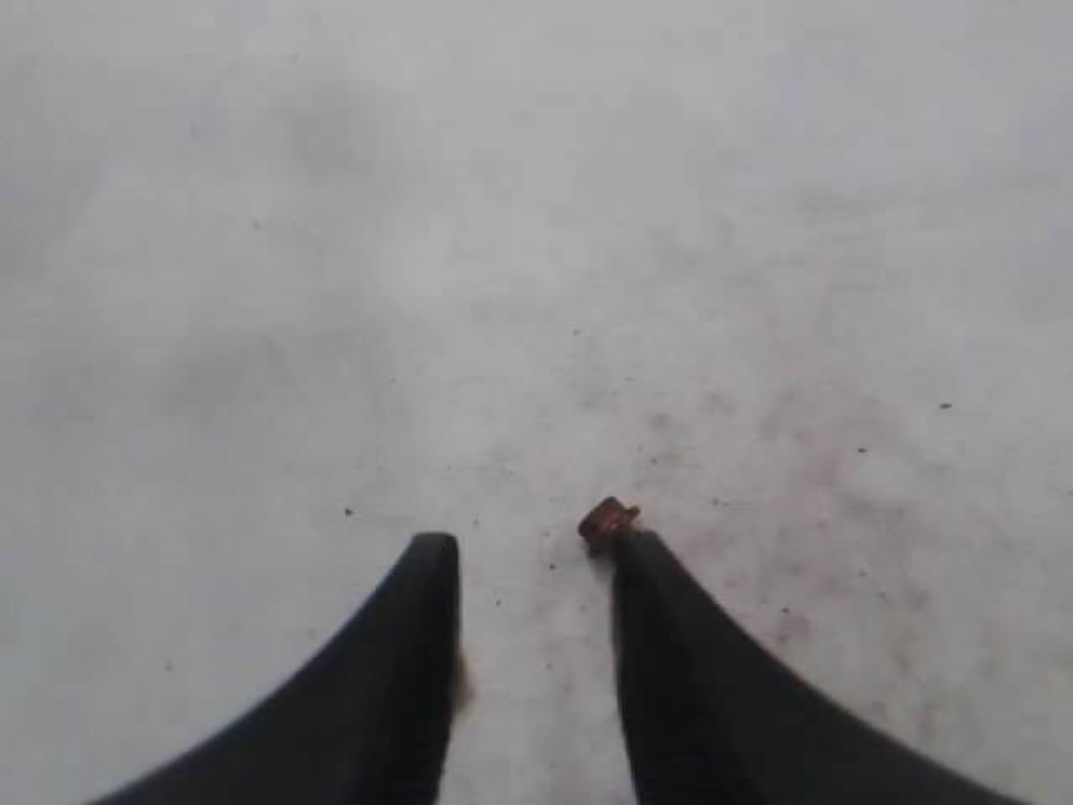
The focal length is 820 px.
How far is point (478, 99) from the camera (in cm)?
31.9
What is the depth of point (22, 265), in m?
0.293
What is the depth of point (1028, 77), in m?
0.310
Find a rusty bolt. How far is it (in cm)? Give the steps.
Location: (609, 519)
Edge pixels: (587, 542), (622, 506)
Size in pixels = sqrt((622 - 587)^2 + (542 - 506)^2) = 50 px
Physical size ≈ 1.5 cm
Distance = focal length * physical size / size in pixels = 820 * 1.5 / 50 = 24.6 cm
